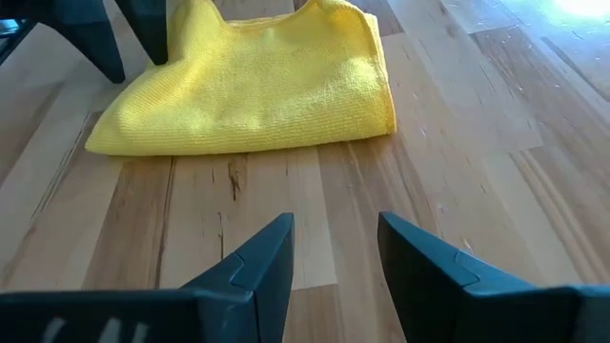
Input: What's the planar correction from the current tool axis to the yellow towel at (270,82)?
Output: 3.7 centimeters to the left; 4.0 centimeters up
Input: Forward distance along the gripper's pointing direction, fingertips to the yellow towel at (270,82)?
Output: 12.2 centimeters
